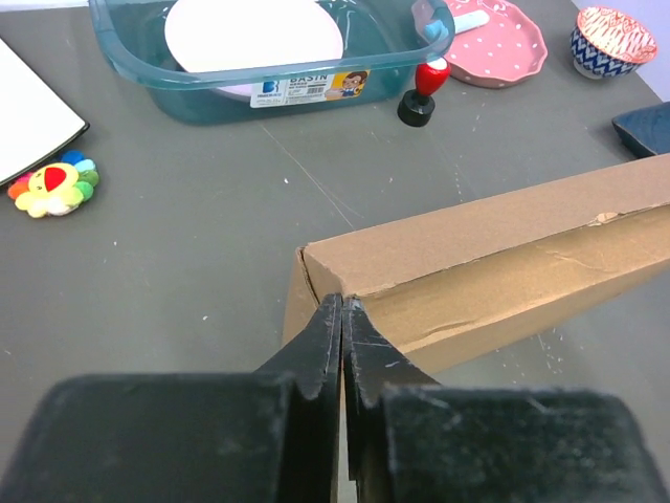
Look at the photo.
distance gripper fingertips→the box at column 459, row 282, in cm? Reply in plain English. The straight-line distance between the gripper tips and the box at column 459, row 282 is 5.7 cm.
